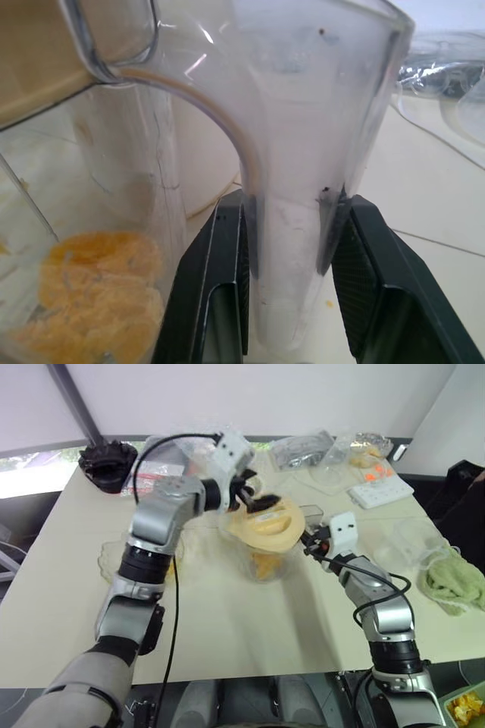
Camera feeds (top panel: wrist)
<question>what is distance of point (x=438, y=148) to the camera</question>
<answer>About 32 centimeters</answer>
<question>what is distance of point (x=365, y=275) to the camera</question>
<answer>About 6 centimeters</answer>
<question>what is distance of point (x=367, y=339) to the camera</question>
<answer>About 6 centimeters</answer>
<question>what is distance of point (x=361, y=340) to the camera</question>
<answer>About 7 centimeters</answer>
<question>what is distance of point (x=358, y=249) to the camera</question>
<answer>About 7 centimeters</answer>
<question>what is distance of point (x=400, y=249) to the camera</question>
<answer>About 7 centimeters</answer>
